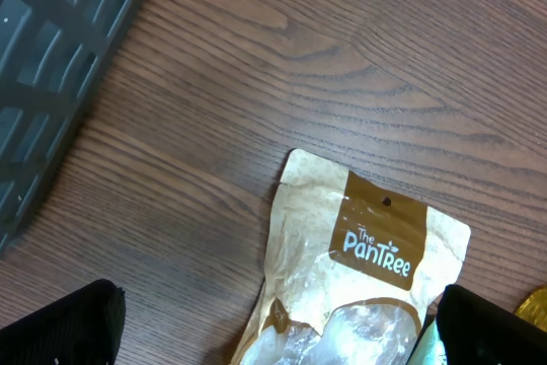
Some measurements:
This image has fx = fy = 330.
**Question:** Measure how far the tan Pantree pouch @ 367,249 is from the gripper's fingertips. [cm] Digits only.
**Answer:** 13.4

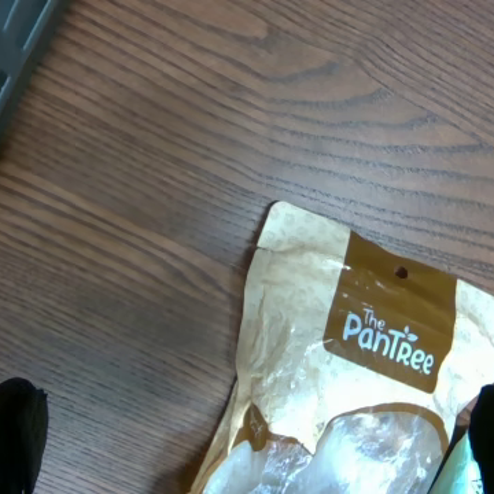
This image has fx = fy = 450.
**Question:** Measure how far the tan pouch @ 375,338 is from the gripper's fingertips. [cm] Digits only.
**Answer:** 13.5

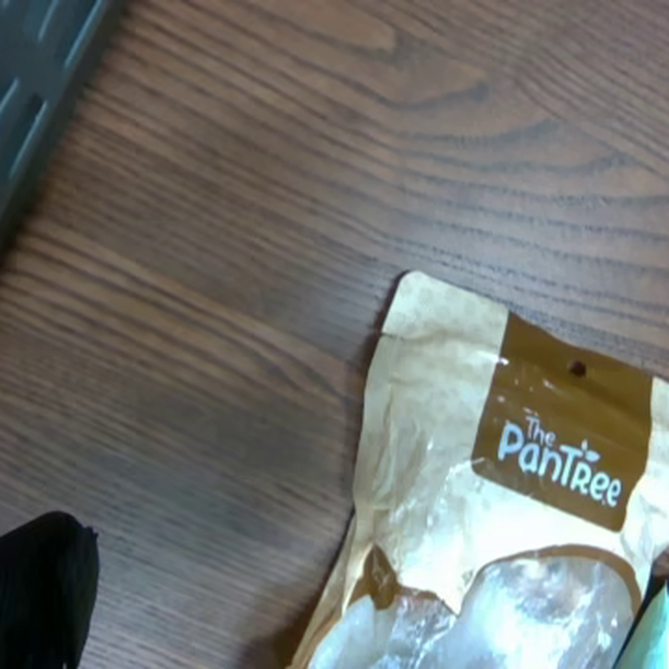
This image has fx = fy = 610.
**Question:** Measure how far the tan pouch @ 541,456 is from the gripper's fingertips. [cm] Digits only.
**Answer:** 13.5

